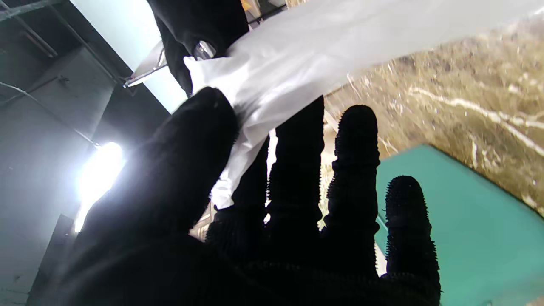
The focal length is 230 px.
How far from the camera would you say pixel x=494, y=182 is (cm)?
28.5 centimetres

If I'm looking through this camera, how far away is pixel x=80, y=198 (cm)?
238.1 centimetres

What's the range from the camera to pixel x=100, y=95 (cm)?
296.4 centimetres

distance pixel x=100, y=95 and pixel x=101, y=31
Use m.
0.769 metres

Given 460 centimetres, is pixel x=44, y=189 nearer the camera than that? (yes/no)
yes

